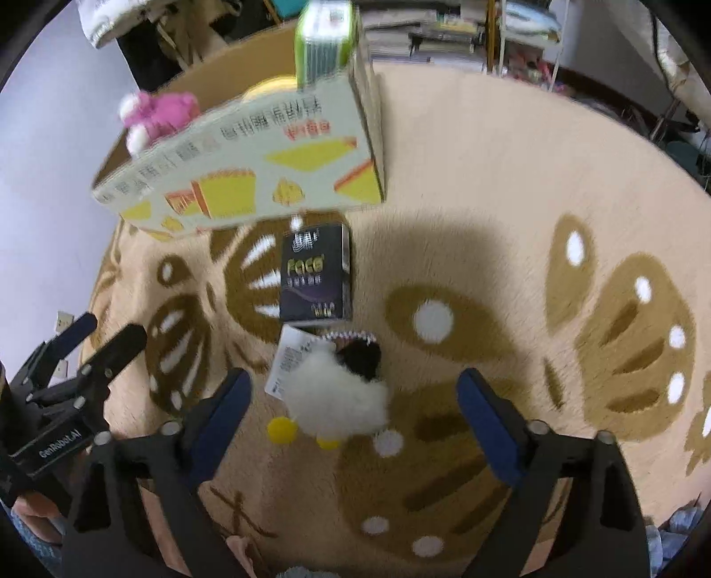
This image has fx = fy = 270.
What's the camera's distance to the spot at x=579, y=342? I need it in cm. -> That's 13.9 cm.
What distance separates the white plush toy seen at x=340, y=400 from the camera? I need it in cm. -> Looks like 13.0 cm.
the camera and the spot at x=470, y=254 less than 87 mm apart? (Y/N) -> N.
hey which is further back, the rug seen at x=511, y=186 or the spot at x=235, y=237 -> The spot at x=235, y=237, by depth.
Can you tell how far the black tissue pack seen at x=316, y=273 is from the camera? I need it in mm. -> The black tissue pack seen at x=316, y=273 sits about 170 mm away.
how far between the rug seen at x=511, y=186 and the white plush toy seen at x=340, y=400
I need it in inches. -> Roughly 7.6 in in a straight line.
